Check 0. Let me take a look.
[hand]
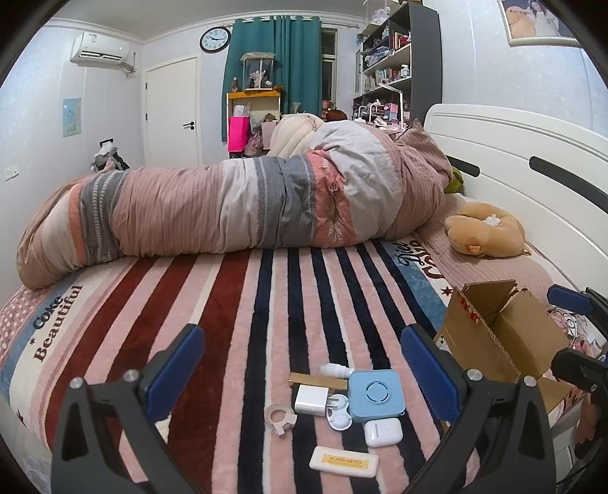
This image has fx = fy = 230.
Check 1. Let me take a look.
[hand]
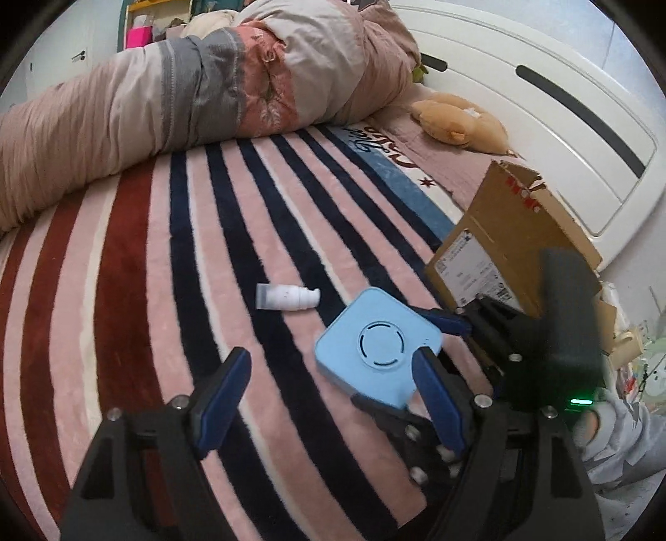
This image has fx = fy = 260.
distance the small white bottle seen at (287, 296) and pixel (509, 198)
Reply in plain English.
23.0 cm or so.
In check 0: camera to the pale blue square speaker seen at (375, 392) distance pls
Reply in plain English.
28.6 cm.
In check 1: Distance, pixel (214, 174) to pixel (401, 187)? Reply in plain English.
Estimated: 33.7 cm.
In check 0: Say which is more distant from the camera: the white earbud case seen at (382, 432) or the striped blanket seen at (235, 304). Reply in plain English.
My answer is the striped blanket.
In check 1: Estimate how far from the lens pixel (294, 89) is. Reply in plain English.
Estimated at 39.0 cm.
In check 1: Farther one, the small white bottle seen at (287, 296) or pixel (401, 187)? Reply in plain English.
Pixel (401, 187) is more distant.
